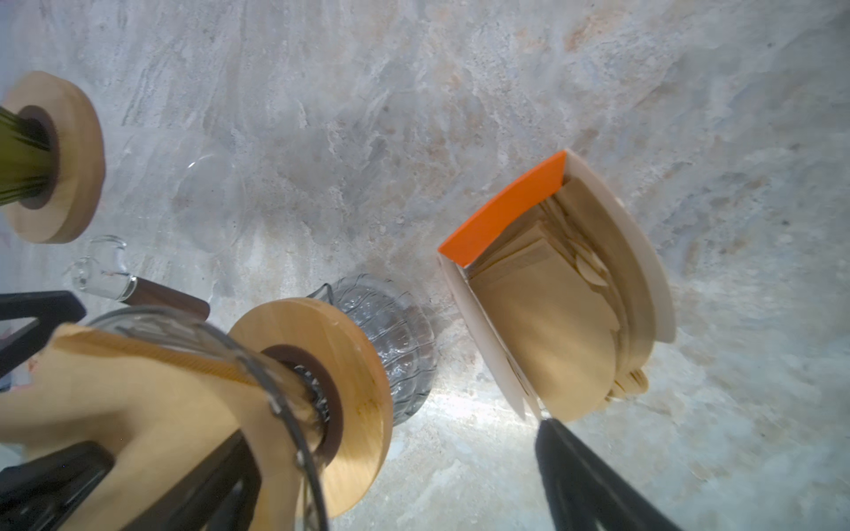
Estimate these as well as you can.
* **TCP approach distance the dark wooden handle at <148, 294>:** 13.5 cm
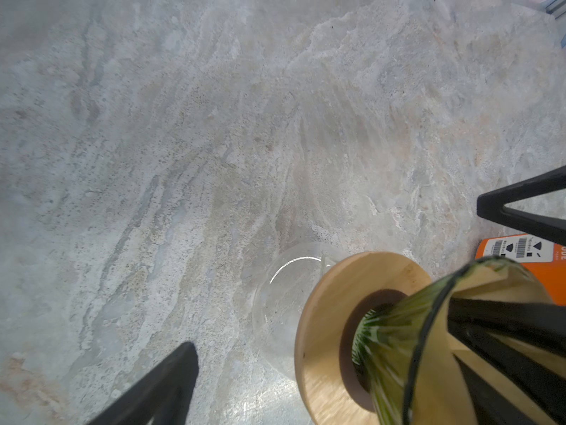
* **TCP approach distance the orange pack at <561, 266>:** 14.5 cm
